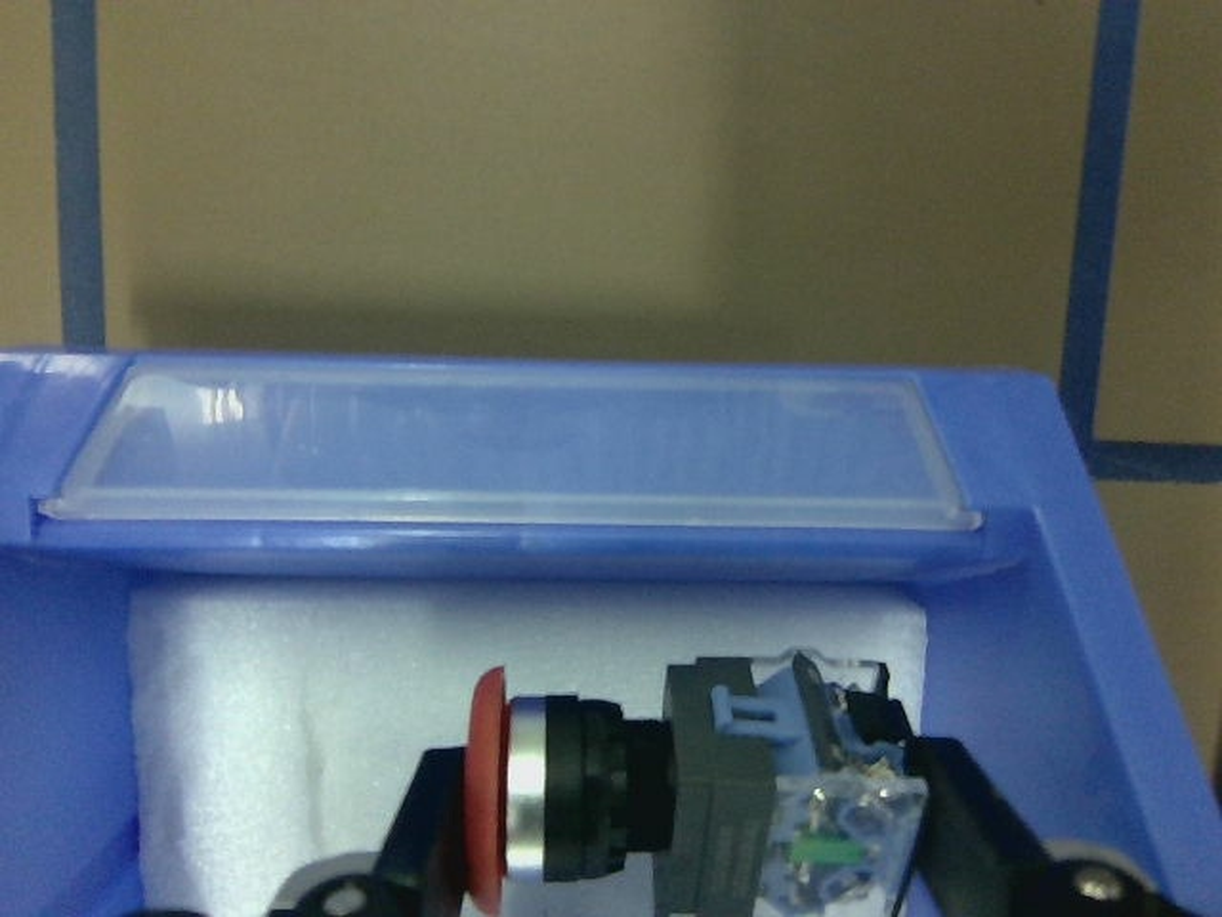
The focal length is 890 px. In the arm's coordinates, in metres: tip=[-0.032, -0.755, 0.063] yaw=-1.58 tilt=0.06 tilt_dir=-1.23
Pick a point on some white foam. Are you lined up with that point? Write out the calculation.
White foam: at (291, 702)
Spot straight below the gripper: (685, 779)
Offset right in the picture ≈ -0.083 m
Offset up in the picture ≈ 0.002 m
Picture right, in the arm's axes = (cos(yaw), sin(yaw)) = (cos(-1.58), sin(-1.58)) = (-0.009, -1.000)
Picture up, in the arm's axes = (-sin(yaw), cos(yaw)) = (1.000, -0.009)
Move = offset right × picture right + offset up × picture up = -0.083 × (-0.009, -1.000) + 0.002 × (1.000, -0.009) = (0.003, 0.083) m
Goal = tip + move = (-0.032, -0.755) + (0.003, 0.083) = (-0.029, -0.672) m
Length of the move = √(0.003² + 0.083²) = 0.083 m
Lined up (within 0.02 m)? 0.083 ≥ 0.02, so no
